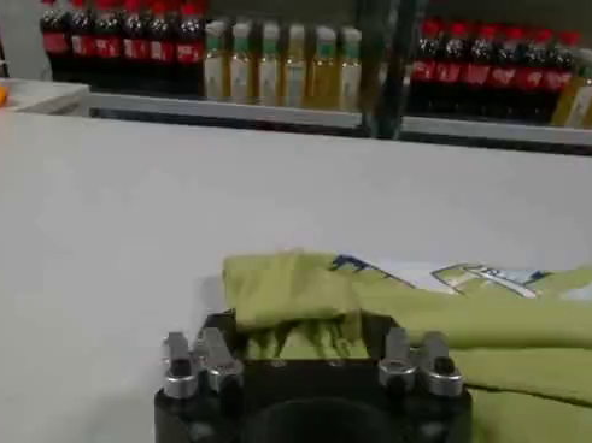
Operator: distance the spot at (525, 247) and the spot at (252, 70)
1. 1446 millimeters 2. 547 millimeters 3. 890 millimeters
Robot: 3
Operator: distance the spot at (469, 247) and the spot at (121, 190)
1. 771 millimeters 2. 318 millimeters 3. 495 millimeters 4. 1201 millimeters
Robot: 2
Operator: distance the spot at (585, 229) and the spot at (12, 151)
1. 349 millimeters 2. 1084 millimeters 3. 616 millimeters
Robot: 3
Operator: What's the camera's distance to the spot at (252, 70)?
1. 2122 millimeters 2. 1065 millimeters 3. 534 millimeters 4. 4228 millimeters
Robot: 2
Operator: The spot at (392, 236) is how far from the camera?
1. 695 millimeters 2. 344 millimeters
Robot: 2
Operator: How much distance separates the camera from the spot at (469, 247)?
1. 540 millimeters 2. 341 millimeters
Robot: 2
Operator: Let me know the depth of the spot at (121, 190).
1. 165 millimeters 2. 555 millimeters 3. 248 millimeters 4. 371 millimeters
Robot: 4
